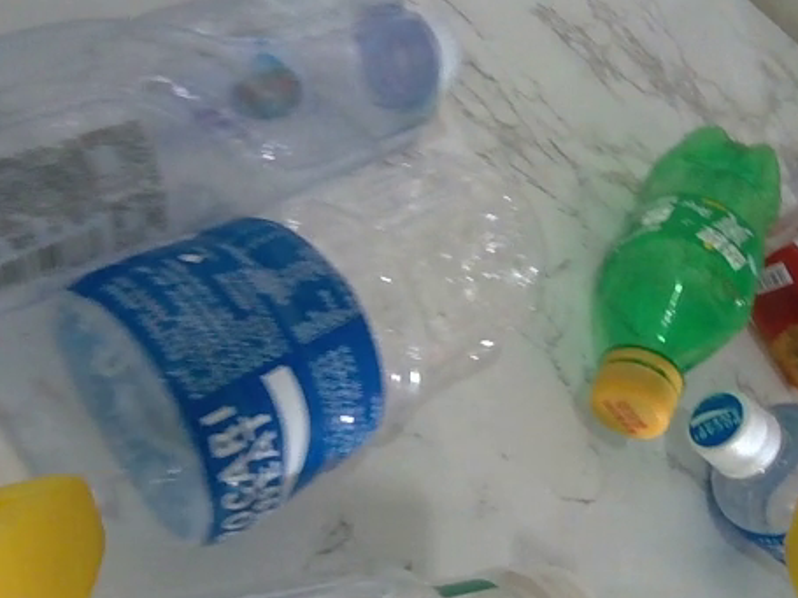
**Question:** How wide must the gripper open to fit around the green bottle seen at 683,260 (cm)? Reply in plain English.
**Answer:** I'd put it at 6.0 centimeters.

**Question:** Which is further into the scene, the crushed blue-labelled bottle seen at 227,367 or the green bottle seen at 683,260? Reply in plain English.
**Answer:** The green bottle is further away.

